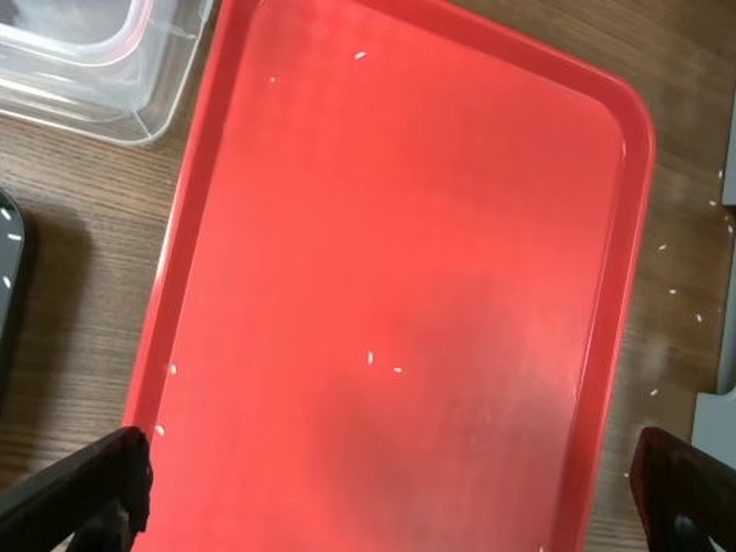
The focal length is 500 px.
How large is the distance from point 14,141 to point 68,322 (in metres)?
0.095

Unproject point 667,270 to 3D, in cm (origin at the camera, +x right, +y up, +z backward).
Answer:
(23.1, 0.4, -36.9)

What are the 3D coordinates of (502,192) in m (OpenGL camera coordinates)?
(0.090, 0.056, -0.328)

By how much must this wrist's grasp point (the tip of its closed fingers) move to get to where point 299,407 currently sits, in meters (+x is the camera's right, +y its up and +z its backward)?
(-0.044, -0.043, -0.199)

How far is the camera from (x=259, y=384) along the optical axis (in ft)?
0.946

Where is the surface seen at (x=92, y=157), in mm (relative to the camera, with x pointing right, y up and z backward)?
(-145, 63, -268)

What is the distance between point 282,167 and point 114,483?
227mm

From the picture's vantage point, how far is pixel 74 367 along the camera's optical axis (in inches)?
10.48

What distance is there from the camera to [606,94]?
1.133 ft

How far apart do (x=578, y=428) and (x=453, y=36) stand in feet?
0.915

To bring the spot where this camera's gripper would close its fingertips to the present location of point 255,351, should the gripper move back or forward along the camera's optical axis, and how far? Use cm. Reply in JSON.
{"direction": "forward", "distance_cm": 19.3}

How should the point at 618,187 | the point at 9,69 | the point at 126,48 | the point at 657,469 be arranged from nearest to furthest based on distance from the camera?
the point at 657,469 < the point at 126,48 < the point at 9,69 < the point at 618,187

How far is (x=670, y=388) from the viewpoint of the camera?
0.370 metres

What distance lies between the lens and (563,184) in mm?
341

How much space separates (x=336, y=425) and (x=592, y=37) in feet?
1.060

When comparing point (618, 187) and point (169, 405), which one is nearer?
point (169, 405)

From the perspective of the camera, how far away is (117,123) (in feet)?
0.879

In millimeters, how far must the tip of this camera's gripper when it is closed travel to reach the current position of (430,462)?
239

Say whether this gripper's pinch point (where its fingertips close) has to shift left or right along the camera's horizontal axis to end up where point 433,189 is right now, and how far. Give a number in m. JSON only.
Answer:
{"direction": "right", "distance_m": 0.037}

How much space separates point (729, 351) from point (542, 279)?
18.0 centimetres

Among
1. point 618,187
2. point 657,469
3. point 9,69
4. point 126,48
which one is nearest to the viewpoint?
point 657,469

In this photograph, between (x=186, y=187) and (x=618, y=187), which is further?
(x=618, y=187)

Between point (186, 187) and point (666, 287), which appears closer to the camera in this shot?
point (186, 187)

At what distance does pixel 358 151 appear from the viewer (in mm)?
302

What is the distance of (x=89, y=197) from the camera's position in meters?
0.268

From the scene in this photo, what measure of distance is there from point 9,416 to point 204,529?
4.58 inches

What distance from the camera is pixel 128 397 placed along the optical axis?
0.259 metres
